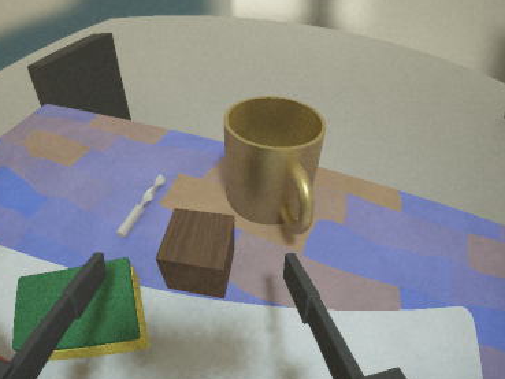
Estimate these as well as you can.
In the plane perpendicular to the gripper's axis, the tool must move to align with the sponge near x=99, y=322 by six centimetres to the left and four centimetres down.
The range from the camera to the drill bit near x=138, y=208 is twenty-five centimetres.
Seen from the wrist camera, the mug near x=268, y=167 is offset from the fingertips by five centimetres to the right.
